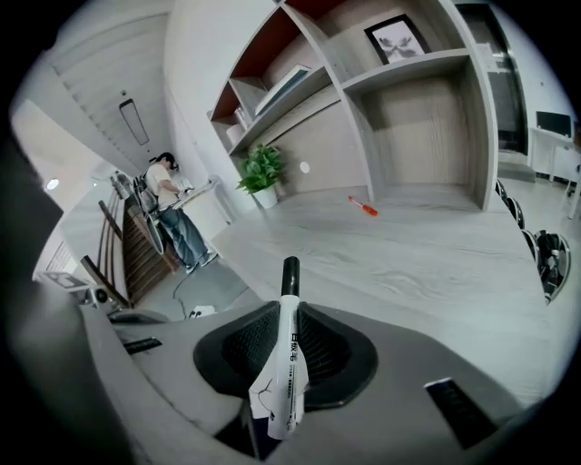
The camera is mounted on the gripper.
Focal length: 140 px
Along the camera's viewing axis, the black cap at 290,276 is 11.9 centimeters out.
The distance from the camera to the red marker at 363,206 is 30.9 centimeters.
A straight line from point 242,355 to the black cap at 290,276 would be 7.2 centimeters long.
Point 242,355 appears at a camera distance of 6.2 centimeters.
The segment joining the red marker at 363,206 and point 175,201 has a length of 175.0 centimeters.
